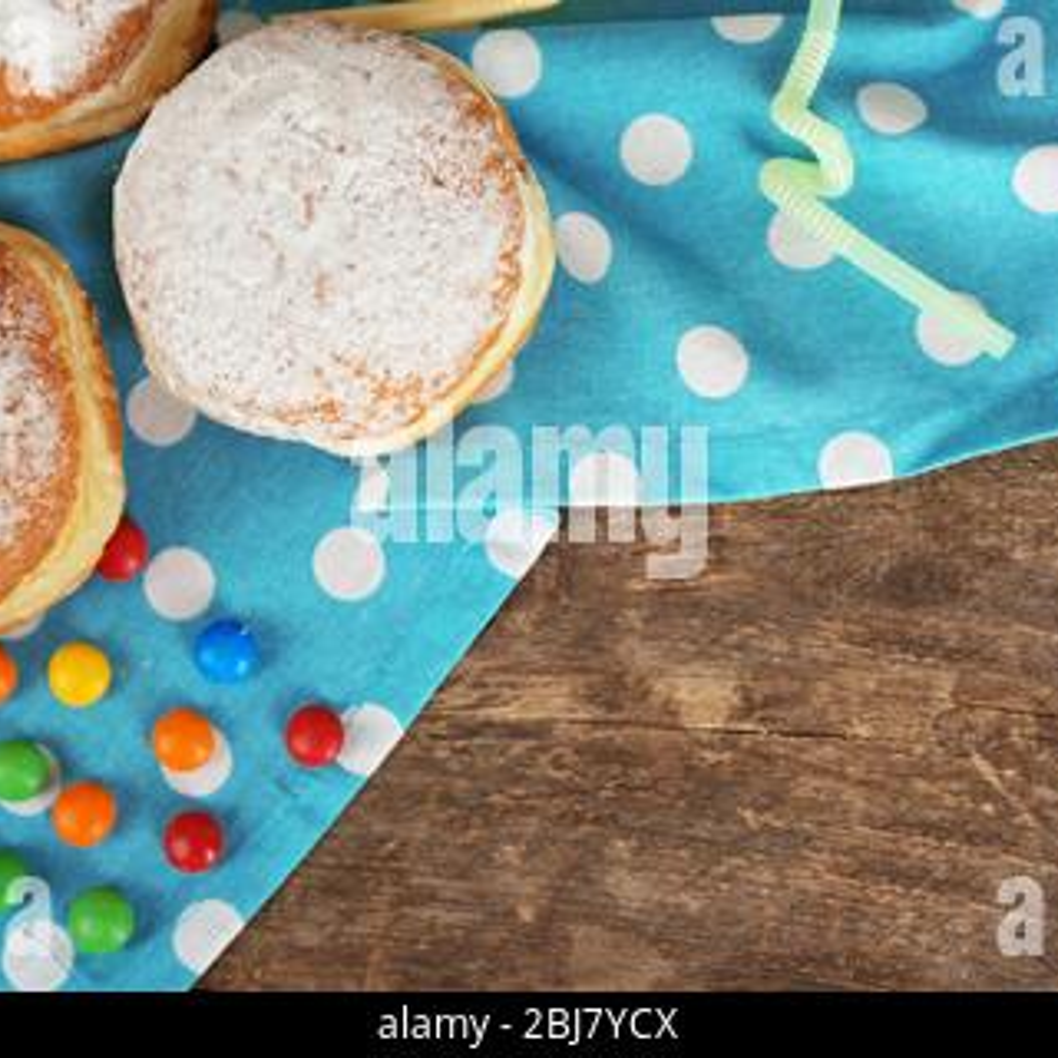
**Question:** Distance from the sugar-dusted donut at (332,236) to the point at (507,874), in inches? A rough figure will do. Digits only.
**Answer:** 6

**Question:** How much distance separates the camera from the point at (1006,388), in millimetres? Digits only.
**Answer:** 567

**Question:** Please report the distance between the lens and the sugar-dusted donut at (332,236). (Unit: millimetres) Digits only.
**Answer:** 517

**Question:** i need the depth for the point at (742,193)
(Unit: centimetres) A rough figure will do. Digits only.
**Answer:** 57

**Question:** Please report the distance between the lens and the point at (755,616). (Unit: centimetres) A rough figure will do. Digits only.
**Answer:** 57

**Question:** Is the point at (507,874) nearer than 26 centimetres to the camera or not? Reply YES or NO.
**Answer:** NO

